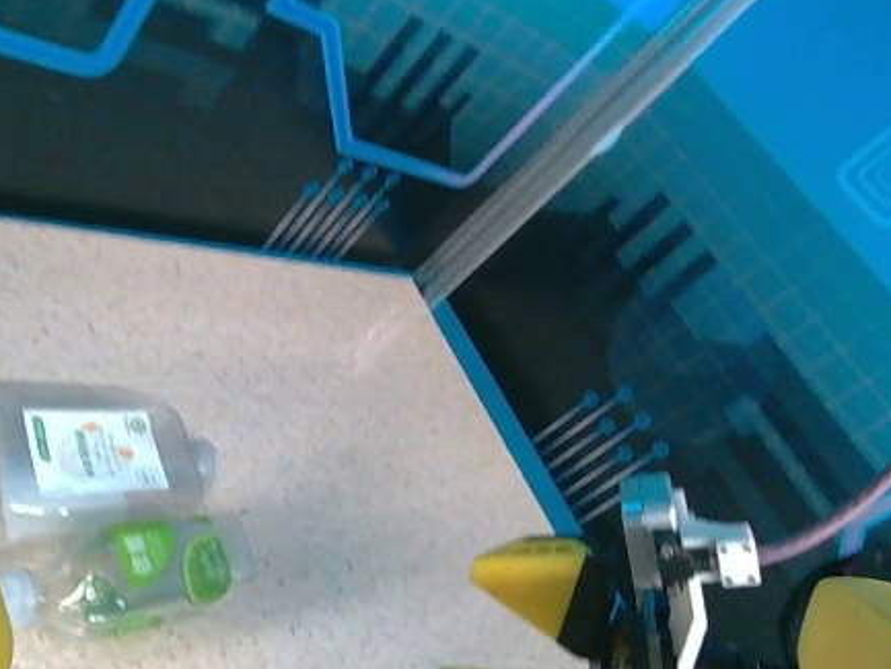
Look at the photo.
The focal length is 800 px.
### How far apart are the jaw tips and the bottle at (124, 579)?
41.6 cm

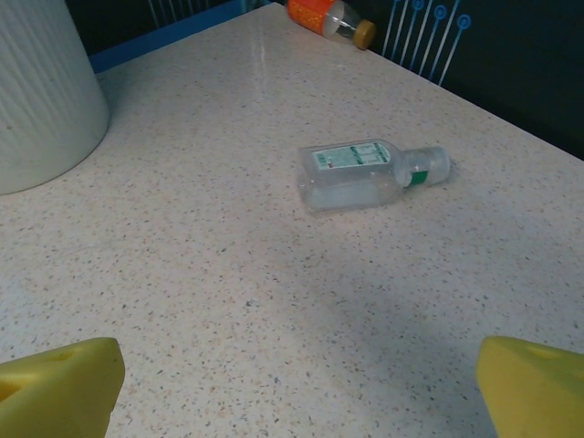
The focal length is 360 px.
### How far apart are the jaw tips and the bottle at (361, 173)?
27.3 cm

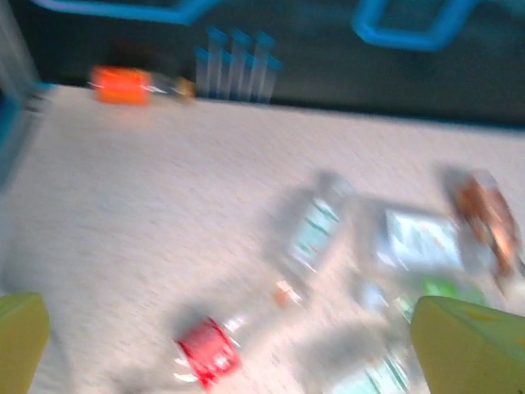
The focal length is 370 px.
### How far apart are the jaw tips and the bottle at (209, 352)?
31.3 cm

